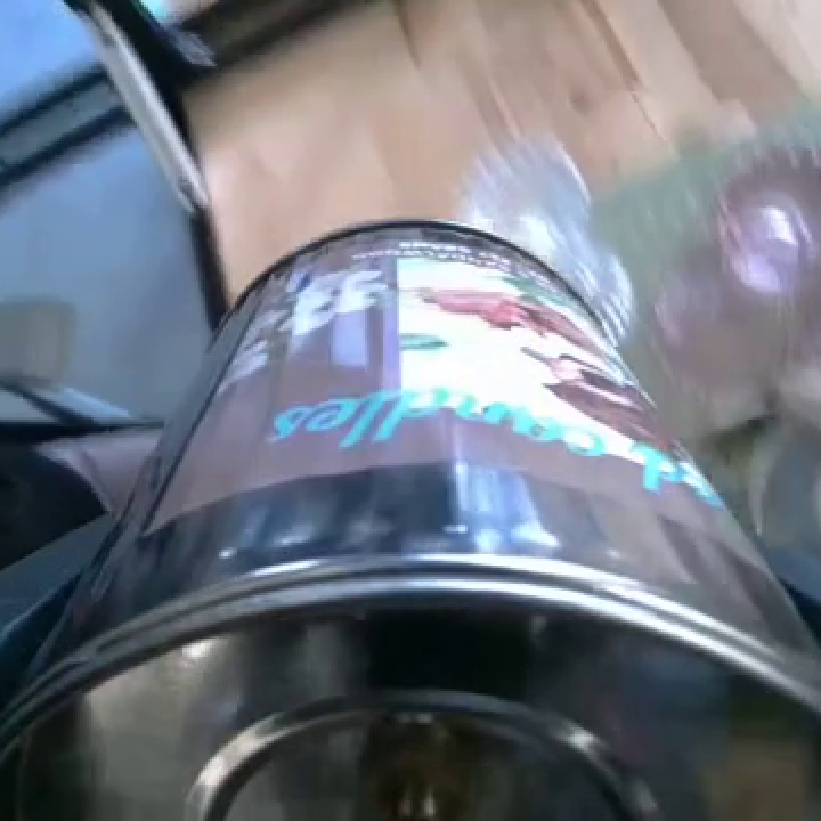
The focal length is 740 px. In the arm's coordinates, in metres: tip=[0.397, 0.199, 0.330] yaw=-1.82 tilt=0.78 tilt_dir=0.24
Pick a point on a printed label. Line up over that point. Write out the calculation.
Printed label: at (443, 434)
Spot straight below the gripper: (415, 536)
Offset right in the picture ≈ 0.016 m
Offset up in the picture ≈ 0.004 m
Picture right, in the arm's axes = (cos(yaw), sin(yaw)) = (cos(-1.82), sin(-1.82)) = (-0.247, -0.969)
Picture up, in the arm's axes = (-sin(yaw), cos(yaw)) = (0.969, -0.247)
Move = offset right × picture right + offset up × picture up = 0.016 × (-0.247, -0.969) + 0.004 × (0.969, -0.247) = (0.000, -0.016) m
Target = tip + move = (0.397, 0.199) + (0.000, -0.016) = (0.397, 0.183) m
Length of the move = √(0.000² + (-0.016)²) = 0.016 m
Lined up before moving (within 0.02 m)? 0.016 < 0.02, so yes
